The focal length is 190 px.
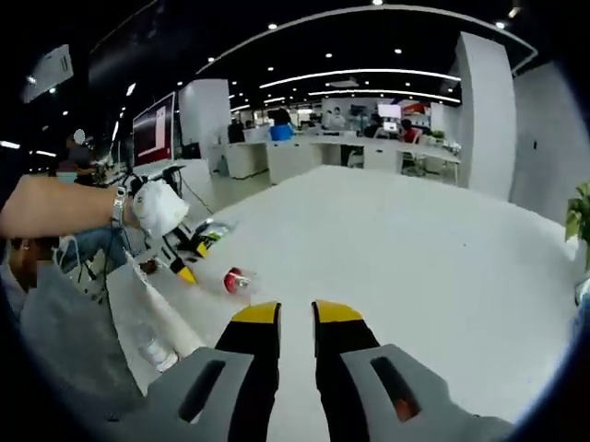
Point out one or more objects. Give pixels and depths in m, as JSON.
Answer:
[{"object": "bottle", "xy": [238, 279], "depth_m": 0.291}]

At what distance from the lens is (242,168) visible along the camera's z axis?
3586 mm

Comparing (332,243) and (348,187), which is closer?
(332,243)

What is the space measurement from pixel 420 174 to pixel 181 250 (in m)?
4.074

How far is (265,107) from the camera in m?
5.082

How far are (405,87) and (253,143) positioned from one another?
461.6 cm

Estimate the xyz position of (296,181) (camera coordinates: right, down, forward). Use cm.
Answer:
(-0.2, -15.6, 84.9)

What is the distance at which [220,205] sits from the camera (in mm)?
2601

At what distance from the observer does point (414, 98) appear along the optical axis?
407.0 centimetres

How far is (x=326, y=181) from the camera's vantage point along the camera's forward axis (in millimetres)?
822

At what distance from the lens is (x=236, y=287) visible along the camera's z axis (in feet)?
0.986

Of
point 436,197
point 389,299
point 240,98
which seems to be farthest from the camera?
point 240,98

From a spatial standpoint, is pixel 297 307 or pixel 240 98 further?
pixel 240 98

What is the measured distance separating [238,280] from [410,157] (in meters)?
3.932

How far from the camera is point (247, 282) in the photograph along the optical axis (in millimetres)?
299

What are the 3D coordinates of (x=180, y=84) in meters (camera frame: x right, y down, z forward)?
(-2.824, -3.225, 3.257)

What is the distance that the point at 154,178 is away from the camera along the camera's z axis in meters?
0.447

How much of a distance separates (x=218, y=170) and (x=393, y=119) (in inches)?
174.68
